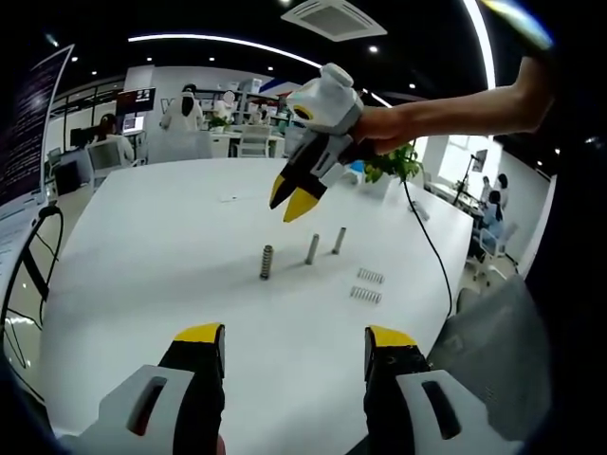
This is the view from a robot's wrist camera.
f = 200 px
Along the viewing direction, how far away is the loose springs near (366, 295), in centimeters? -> 31.9 cm.
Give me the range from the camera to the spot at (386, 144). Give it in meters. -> 0.241 m.
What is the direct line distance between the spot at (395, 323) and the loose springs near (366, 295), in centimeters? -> 7.3 cm.
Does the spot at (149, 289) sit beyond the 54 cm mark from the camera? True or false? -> False.
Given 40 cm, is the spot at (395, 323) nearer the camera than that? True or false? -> True.
